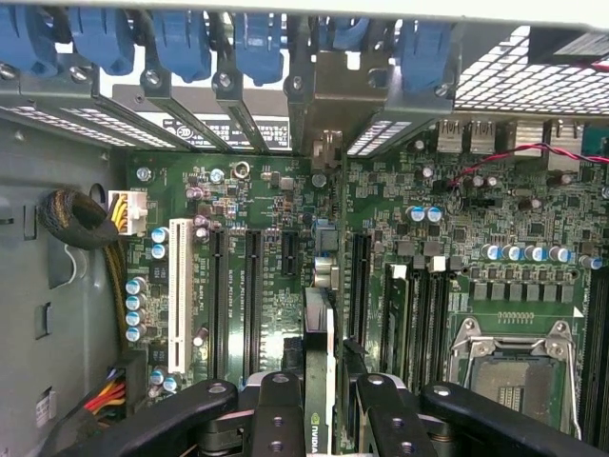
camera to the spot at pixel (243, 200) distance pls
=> 21.5 cm
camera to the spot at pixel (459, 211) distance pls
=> 21.7 cm
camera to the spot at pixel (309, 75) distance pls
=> 10.5 cm
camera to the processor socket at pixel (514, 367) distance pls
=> 22.3 cm
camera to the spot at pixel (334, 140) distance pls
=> 16.0 cm
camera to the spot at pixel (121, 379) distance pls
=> 19.8 cm
